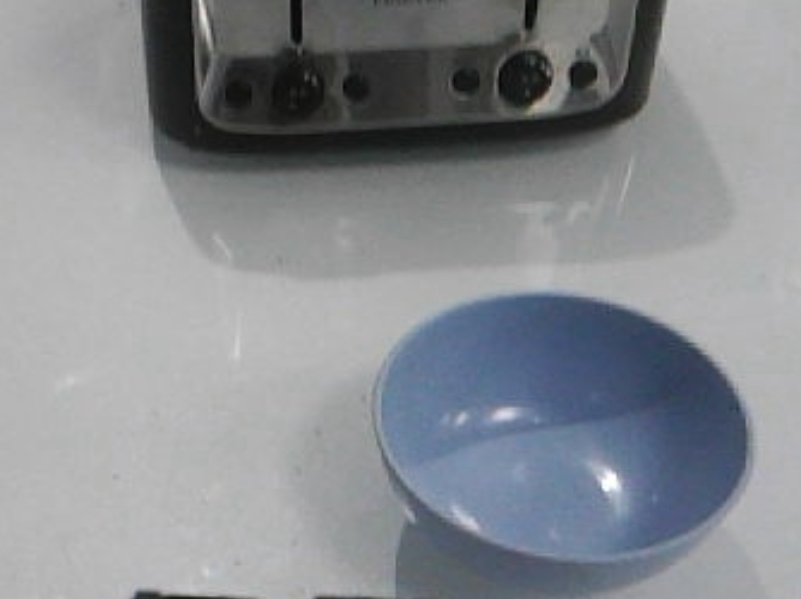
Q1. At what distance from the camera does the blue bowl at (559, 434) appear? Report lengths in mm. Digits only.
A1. 484

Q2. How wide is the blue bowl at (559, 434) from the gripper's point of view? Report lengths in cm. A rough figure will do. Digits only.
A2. 13

